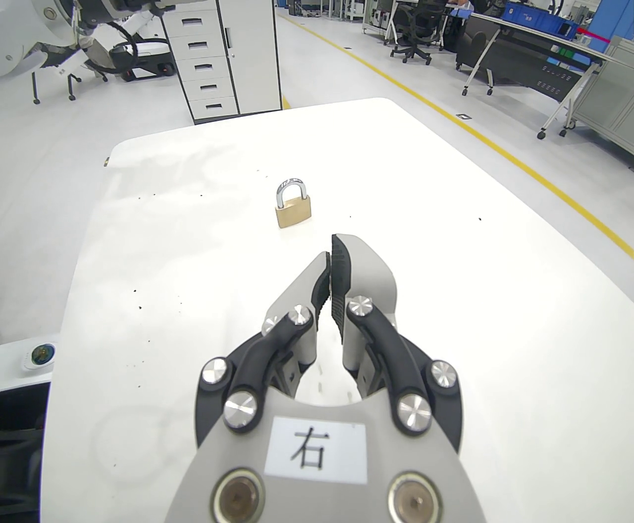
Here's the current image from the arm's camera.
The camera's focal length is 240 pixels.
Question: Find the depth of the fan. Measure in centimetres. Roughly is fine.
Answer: fan not visible

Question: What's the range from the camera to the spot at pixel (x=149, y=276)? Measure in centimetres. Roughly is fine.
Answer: 26 centimetres

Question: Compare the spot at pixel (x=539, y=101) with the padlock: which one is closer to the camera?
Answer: the padlock

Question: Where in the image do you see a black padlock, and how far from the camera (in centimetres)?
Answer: black padlock not found

